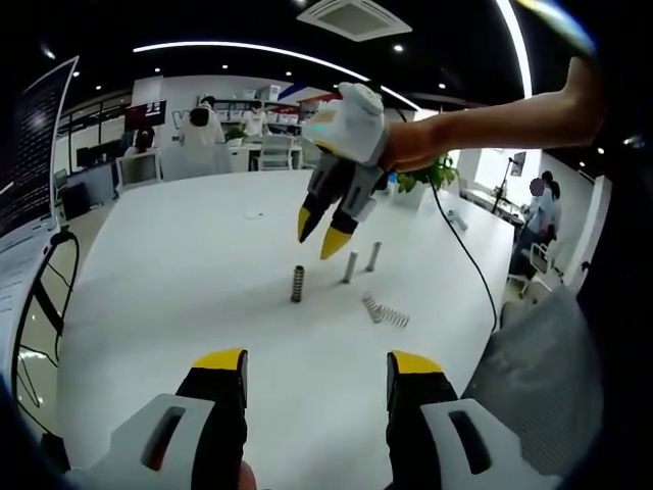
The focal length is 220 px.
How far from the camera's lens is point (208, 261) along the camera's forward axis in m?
0.36

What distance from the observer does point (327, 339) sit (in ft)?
0.86

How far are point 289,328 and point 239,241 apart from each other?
0.25m

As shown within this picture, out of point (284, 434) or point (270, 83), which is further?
point (270, 83)

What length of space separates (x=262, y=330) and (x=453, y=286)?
0.39 m

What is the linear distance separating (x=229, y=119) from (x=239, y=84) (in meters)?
1.06

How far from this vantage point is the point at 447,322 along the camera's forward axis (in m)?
0.31

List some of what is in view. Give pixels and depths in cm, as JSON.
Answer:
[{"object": "bare pin", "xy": [349, 265], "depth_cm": 35.2}, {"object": "loose springs", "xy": [385, 311], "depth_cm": 31.8}, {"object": "sprung pin", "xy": [298, 283], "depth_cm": 29.1}]

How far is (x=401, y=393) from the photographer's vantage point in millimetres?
68

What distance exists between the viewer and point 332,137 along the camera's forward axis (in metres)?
0.18

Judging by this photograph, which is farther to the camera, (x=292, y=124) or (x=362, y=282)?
(x=292, y=124)

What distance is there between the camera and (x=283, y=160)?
2977mm

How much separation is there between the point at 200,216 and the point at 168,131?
5488 mm

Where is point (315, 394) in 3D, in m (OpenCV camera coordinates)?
(-0.005, 0.149, 0.194)

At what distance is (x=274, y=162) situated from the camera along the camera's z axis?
294.3 centimetres

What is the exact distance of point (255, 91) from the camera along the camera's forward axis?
4.25 m

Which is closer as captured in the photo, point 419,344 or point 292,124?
point 419,344

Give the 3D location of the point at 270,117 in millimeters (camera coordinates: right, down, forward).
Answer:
(-1312, -3575, 4753)
